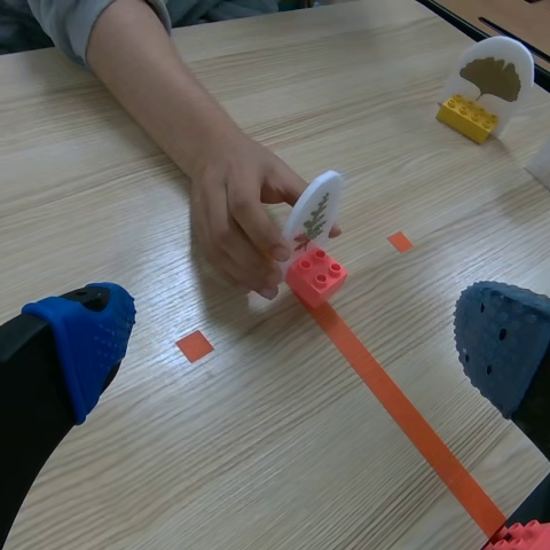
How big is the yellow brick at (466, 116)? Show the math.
True size ≈ 6.4 cm
Edge pixels: (444, 103), (491, 132)
Apparent size = sqrt((491 - 444)^2 + (132 - 103)^2) = 55 px
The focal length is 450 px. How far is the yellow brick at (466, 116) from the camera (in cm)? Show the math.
Depth = focal length * true size / apparent size = 450 * 6.4 / 55 = 52.4 cm
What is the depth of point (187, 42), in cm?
54.2
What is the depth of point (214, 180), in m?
0.328
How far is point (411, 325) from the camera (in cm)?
36.5
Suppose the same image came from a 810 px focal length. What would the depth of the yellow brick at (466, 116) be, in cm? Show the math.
Depth = focal length * true size / apparent size = 810 * 6.4 / 55 = 94.3 cm
